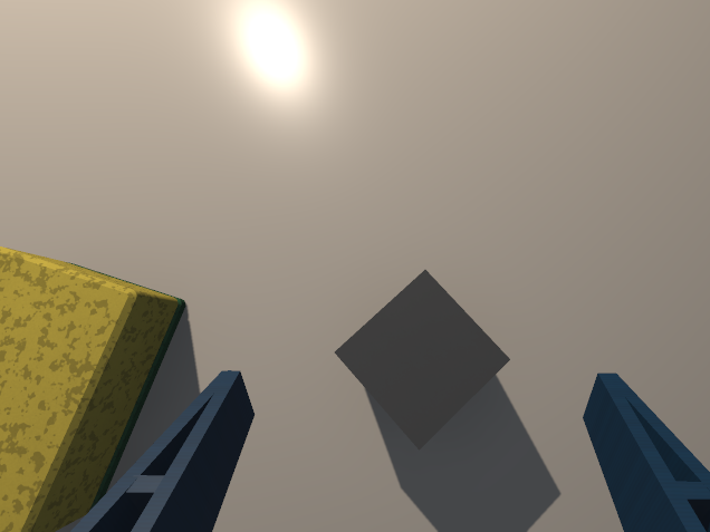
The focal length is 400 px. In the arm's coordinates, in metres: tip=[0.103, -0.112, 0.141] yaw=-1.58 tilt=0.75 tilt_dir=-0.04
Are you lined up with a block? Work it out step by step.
Block: at (422, 358)
Spot straight below the gripper: (412, 375)
Gap right in the image: about 0.004 m
Gap up in the image: about 0.006 m
Image right, in the arm's axes = (cos(yaw), sin(yaw)) = (cos(-1.58), sin(-1.58)) = (-0.009, -1.000)
Image up, in the arm's axes = (-sin(yaw), cos(yaw)) = (1.000, -0.009)
Move = gap right * image right + gap up * image up = 0.004 * (-0.009, -1.000) + 0.006 * (1.000, -0.009) = (0.006, -0.004) m
Goal = tip + move = (0.103, -0.112) + (0.006, -0.004) = (0.109, -0.116) m
Length of the move = sqrt(0.006^2 + (-0.004)^2) = 0.007 m
Lined up (within 0.02 m)? 0.007 < 0.02, so yes
